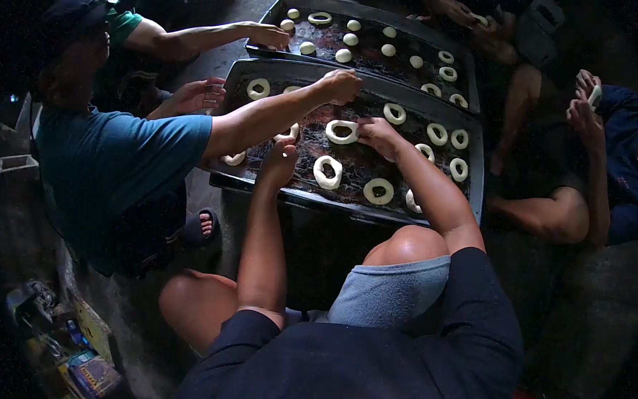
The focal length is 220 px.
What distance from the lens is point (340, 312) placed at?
412mm

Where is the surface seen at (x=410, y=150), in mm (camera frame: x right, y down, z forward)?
(190, -101, 423)

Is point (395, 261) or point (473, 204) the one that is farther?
point (473, 204)

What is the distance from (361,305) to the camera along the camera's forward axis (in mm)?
347

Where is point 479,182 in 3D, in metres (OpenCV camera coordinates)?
(0.486, -0.051, 0.541)

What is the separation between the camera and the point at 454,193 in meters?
0.356

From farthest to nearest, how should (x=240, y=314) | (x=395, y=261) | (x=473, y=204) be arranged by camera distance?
(x=473, y=204) → (x=240, y=314) → (x=395, y=261)

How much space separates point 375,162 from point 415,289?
38.2cm

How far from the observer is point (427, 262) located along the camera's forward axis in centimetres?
26.8

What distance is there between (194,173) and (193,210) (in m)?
0.132

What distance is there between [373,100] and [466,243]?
48.4 cm

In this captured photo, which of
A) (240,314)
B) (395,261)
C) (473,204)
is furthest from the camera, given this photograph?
(473,204)

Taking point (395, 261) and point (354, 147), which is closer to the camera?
point (395, 261)

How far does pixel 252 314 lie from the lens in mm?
333

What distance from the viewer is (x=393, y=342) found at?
0.250m

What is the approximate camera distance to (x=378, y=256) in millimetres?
334

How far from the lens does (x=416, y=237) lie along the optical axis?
295mm

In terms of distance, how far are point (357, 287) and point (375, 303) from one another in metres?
0.048

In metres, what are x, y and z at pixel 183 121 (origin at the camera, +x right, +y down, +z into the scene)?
(-0.206, -0.117, 0.274)

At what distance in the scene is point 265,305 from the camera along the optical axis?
34.3 centimetres

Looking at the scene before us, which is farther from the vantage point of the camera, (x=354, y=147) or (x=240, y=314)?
(x=354, y=147)

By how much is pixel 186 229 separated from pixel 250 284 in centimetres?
40.7

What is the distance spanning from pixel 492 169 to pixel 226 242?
0.980 m
